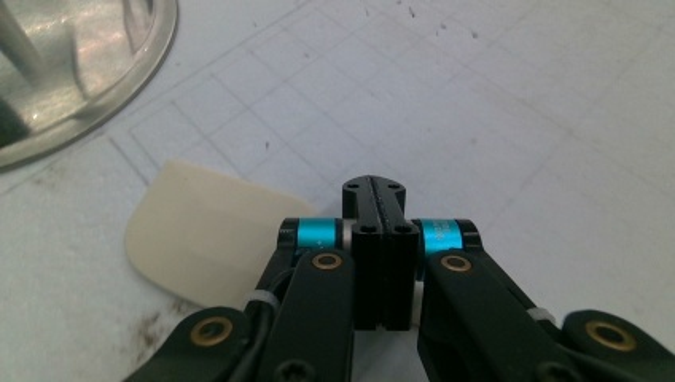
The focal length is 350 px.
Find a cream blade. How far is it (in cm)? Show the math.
Position in the image: (201, 231)
Edges: (183, 298), (242, 180)
Apparent size = √((242 - 183)² + (298 - 180)²) = 132 px
Real size ≈ 4.2 cm
Distance from the camera = focal length · real size / apparent size = 350 · 4.2 / 132 = 11.1 cm
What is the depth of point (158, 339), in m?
0.097
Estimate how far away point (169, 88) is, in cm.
14.0
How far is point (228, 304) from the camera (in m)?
0.102
